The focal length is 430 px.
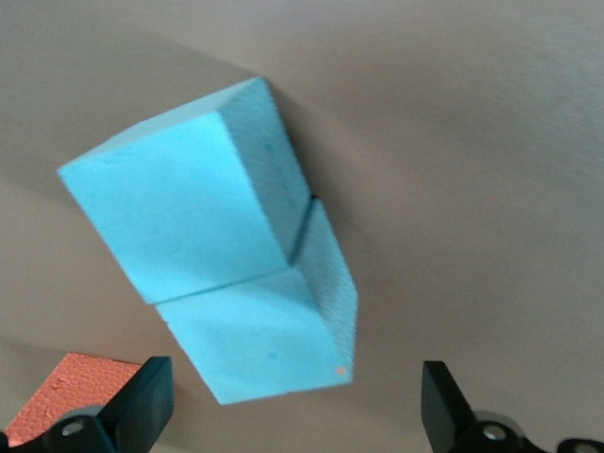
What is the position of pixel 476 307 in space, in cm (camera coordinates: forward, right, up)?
(21.5, 9.0, -4.2)

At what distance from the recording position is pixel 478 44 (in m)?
0.155

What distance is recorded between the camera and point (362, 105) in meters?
0.173

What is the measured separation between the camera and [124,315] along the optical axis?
0.253 meters

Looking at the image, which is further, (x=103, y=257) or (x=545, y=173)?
(x=103, y=257)

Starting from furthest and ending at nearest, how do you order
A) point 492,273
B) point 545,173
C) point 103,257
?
1. point 103,257
2. point 492,273
3. point 545,173

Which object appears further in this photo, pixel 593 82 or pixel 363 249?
pixel 363 249

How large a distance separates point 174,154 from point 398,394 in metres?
0.200

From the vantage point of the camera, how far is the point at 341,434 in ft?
0.924

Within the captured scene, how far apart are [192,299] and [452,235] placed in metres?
0.119

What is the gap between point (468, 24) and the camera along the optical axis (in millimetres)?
153

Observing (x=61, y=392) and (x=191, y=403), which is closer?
(x=61, y=392)

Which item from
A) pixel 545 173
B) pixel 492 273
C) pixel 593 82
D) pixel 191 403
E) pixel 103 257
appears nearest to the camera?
pixel 593 82

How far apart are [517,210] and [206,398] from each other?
0.727 feet

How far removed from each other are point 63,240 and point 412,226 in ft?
0.597

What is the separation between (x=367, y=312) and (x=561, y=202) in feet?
0.353

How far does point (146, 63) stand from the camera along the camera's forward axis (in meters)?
0.177

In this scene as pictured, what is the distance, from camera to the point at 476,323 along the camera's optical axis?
0.722 ft

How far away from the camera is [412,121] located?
17.3 centimetres

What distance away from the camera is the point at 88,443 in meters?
0.101

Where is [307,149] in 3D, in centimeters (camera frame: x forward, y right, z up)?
(18.6, 0.3, 3.4)

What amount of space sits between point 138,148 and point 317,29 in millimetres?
81

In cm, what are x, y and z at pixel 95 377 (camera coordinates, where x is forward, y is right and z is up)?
(26.3, -12.4, -9.1)
